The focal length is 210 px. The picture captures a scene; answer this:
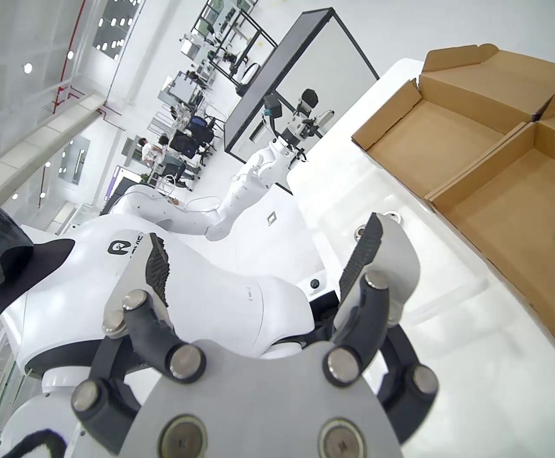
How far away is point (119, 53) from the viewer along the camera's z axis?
422.5 centimetres

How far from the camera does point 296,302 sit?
582 millimetres

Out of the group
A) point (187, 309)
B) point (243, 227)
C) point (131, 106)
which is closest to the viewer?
point (187, 309)

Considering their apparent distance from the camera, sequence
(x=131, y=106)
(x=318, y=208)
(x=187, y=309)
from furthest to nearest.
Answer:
(x=131, y=106) → (x=318, y=208) → (x=187, y=309)

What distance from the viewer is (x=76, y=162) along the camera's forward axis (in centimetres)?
499.8

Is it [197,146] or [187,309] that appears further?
[197,146]

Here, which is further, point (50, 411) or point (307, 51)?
point (307, 51)

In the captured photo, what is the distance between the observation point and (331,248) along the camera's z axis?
23.91 inches

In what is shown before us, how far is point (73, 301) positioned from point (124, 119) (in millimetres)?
6045

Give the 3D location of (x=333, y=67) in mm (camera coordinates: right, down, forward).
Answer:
(296, -659, 869)

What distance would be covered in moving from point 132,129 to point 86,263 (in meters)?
5.993

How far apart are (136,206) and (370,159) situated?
630mm

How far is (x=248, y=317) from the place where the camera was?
0.480 meters

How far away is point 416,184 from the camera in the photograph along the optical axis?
0.478m

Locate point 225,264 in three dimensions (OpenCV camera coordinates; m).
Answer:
(-0.529, 0.585, 2.727)

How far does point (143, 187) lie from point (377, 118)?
68.2 cm

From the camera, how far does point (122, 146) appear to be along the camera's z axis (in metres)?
5.108

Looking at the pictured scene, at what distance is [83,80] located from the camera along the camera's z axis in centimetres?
453.5

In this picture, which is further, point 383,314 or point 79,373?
point 79,373

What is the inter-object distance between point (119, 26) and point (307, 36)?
555.3 centimetres

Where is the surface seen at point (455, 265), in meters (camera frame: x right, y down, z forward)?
(0.359, 0.086, 0.364)

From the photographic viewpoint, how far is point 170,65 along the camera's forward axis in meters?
4.229

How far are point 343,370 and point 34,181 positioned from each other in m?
6.719
